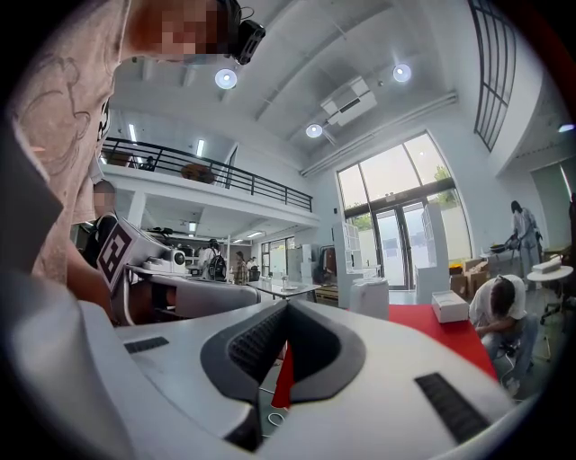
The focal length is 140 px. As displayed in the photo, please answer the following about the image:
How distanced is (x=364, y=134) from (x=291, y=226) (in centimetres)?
404.2

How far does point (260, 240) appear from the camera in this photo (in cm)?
661.6

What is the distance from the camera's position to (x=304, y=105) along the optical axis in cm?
345.7

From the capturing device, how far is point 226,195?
298.1cm

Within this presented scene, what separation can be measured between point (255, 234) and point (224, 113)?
4.605 meters

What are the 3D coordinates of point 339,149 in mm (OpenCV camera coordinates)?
(1711, -2625, 3962)

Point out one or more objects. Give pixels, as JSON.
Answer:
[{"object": "kettle", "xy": [369, 297]}]

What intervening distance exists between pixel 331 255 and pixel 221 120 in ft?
17.744

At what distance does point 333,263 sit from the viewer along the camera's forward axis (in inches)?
139.24

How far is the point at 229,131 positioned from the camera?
359.6 centimetres

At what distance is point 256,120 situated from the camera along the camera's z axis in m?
3.928

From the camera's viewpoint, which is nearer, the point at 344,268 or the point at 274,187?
the point at 344,268

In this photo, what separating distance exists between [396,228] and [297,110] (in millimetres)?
4821

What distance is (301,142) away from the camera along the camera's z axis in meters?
4.744

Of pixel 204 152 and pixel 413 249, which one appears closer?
pixel 413 249

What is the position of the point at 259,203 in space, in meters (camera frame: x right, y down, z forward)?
(-0.754, -0.662, 3.497)

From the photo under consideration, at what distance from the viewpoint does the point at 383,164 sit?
359.0 cm
